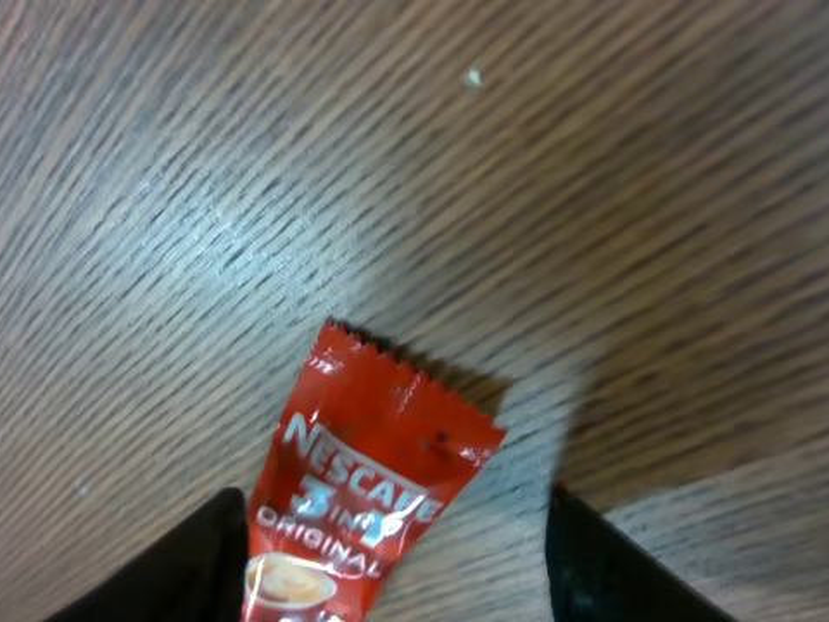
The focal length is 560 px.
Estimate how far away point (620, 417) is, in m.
0.084
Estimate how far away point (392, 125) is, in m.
0.075
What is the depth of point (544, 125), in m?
0.070
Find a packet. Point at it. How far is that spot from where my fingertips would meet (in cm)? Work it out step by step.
Where the fingertips would meet: pixel (395, 515), depth: about 9.5 cm
Packet: pixel (386, 443), depth: about 9.3 cm
Forward = object depth - fingertip depth = 9.3 - 9.5 = -0.2 cm
Right of the fingertips: about -0.2 cm
Down from the fingertips: about -1.3 cm
Total distance = sqrt(forward^2 + right^2 + down^2) = sqrt((-0.2)^2 + (-0.2)^2 + (-1.3)^2) = 1.3 cm
